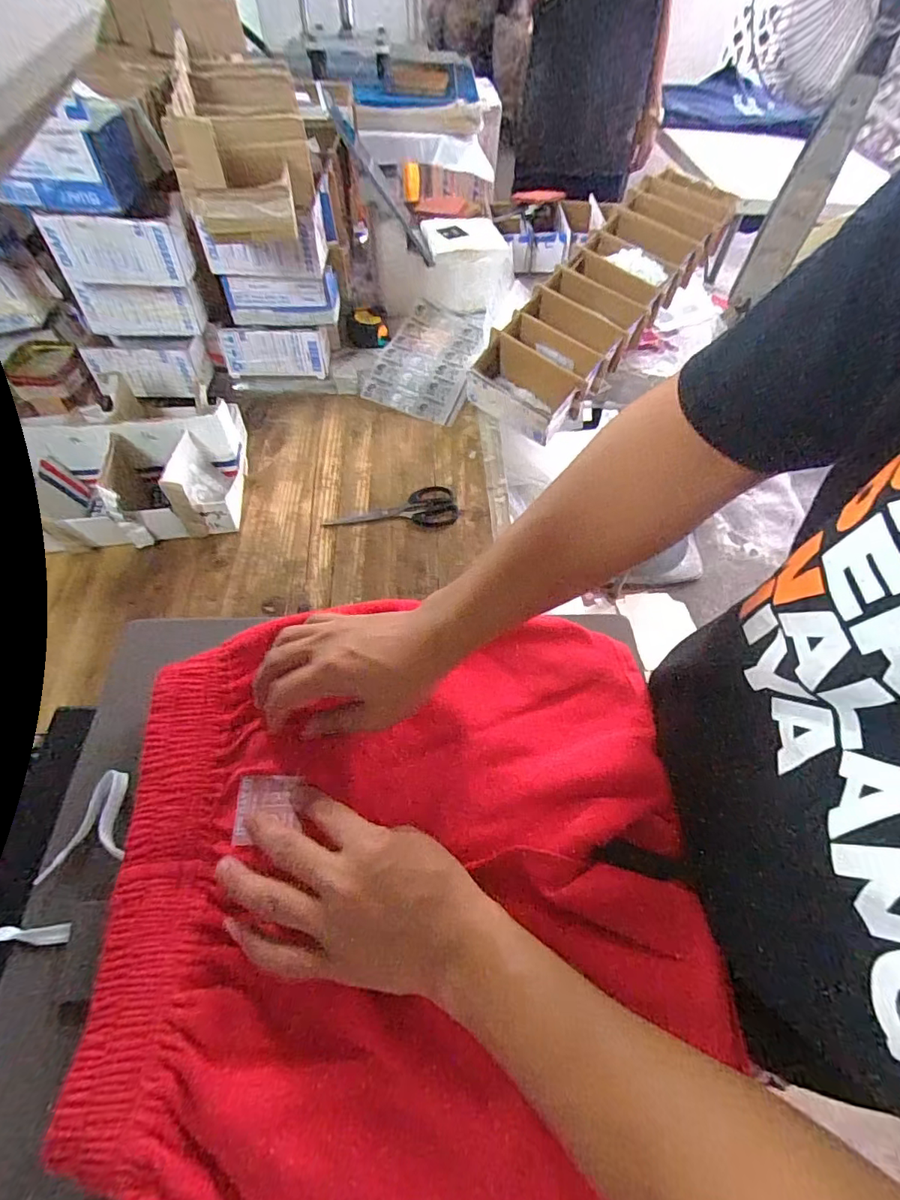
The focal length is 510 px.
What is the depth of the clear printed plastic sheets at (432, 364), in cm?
87.3
